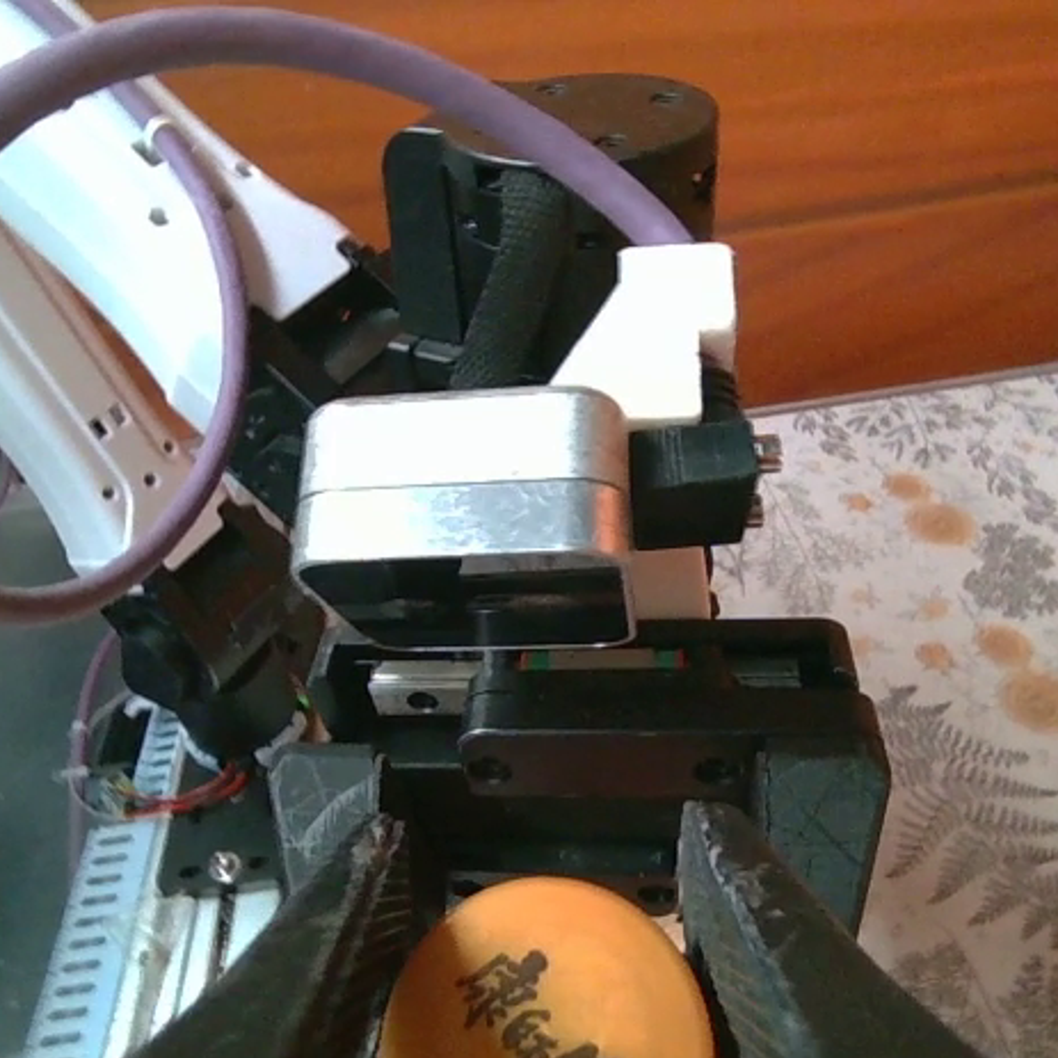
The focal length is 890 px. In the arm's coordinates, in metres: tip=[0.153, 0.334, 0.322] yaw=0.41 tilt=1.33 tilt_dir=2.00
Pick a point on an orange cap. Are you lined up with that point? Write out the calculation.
Orange cap: pixel (547, 988)
Where the gripper would land if lowered vertically: below the image
Gap right in the image ≈ 0.002 m
Gap up in the image ≈ -0.018 m (measured in the arm's xy plane; from this camera angle, the point appears above the landing spot)
Image right, in the arm's axes = (cos(yaw), sin(yaw)) = (cos(0.41), sin(0.41)) = (0.917, 0.399)
Image up, in the arm's axes = (-sin(yaw), cos(yaw)) = (-0.399, 0.917)
Move = gap right × image right + gap up × image up = 0.002 × (0.917, 0.399) + (-0.018) × (-0.399, 0.917) = (0.009, -0.016) m
New position = tip + move = (0.153, 0.334) + (0.009, -0.016) = (0.162, 0.318) m
Length of the move = √(0.009² + (-0.016)²) = 0.018 m
Lined up (within 0.02 m)? 0.018 < 0.02, so yes
